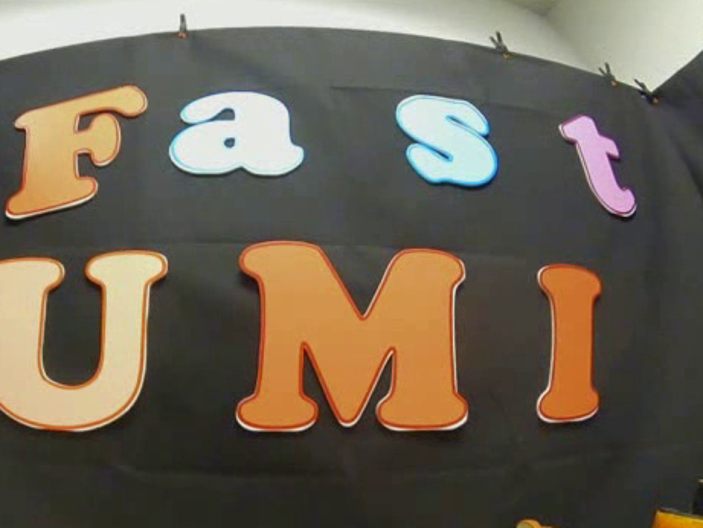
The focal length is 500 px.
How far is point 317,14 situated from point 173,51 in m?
0.466

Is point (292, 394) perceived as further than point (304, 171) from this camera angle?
No

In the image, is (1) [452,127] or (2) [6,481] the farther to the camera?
(1) [452,127]

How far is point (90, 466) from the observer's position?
533 millimetres

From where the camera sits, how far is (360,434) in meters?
0.666

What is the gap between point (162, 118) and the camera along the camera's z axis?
80.5 centimetres

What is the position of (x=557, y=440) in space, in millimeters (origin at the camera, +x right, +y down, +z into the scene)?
(389, 309, 763)

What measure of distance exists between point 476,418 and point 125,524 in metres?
0.562

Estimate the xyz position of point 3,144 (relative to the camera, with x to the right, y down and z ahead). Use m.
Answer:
(-0.599, -0.293, 0.715)

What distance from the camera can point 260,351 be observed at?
25.98 inches

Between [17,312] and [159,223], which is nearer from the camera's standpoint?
[17,312]

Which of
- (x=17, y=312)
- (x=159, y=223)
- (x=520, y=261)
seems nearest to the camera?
(x=17, y=312)

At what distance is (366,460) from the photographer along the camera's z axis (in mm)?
658

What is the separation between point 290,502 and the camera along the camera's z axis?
0.608 meters

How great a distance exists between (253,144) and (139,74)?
31.0cm

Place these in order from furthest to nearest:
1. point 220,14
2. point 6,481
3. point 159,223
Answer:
point 220,14 → point 159,223 → point 6,481

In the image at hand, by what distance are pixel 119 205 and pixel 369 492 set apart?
633mm

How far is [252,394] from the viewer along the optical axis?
0.638m

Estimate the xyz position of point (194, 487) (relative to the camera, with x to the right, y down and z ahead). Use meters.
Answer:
(-0.201, 0.346, 0.573)

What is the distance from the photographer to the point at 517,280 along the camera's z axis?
0.834 metres

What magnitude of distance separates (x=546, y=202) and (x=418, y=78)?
0.378 meters

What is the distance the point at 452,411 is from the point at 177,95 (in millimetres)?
779

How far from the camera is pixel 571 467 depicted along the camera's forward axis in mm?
751
